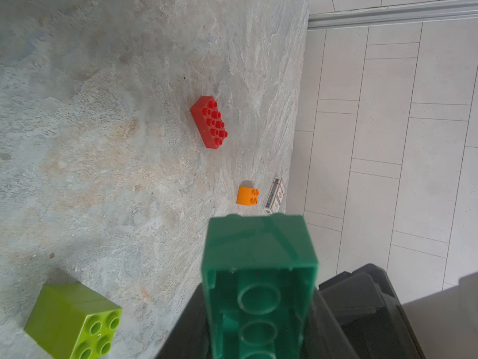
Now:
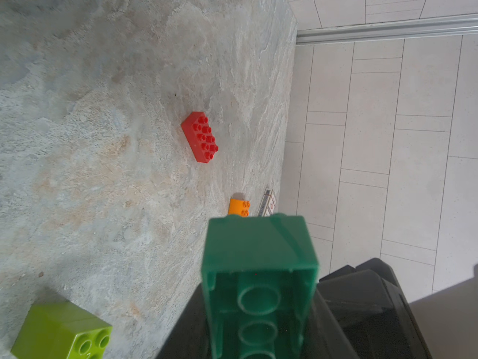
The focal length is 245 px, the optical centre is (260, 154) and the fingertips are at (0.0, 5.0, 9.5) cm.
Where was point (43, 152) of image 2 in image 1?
[51, 132]
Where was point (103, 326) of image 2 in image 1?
[113, 308]
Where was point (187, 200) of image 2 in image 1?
[196, 186]
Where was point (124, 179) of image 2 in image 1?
[133, 163]
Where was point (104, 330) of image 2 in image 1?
[115, 312]
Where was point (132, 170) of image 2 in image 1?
[141, 154]
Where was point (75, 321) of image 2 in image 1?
[85, 302]
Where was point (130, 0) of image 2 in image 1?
out of view
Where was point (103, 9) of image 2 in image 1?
out of view
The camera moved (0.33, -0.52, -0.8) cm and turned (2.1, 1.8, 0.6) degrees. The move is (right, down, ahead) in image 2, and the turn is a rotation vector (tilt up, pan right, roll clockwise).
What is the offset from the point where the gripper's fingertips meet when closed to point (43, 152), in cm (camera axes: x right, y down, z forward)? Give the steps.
Same point in image 1: (51, 132)
Lens distortion: small
With the camera's turn undone = (51, 132) rotated by (-2.1, -1.8, -0.6) degrees = (38, 143)
Shift in y = 143 - 152 = -9 px, too small to triangulate
Depth by eye ≈ 18.3 cm
Right of the camera = (x - centre x) * depth / focal length = (43 - 260) * 18.3 / 245 = -16.2 cm
Down from the camera = (y - centre y) * depth / focal length = (152 - 154) * 18.3 / 245 = -0.1 cm
Offset = (right, down, depth) - fingertips = (-16.2, -0.1, 18.3) - (0.0, 5.0, 9.5) = (-16.2, -5.1, 8.8) cm
Between the fingers? no
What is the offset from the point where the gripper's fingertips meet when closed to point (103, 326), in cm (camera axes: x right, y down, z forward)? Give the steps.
Same point in image 1: (113, 308)
Lens distortion: small
With the camera's turn undone = (113, 308) rotated by (-2.1, -1.8, -0.6) degrees = (100, 326)
Shift in x = 100 - 103 = -3 px, too small to triangulate
Depth by eye ≈ 19.5 cm
Right of the camera ≈ -12.5 cm
Down from the camera ≈ 12.8 cm
Offset = (right, down, depth) - fingertips = (-12.5, 12.8, 19.5) - (0.0, 5.0, 9.5) = (-12.5, 7.8, 10.0) cm
Between the fingers? no
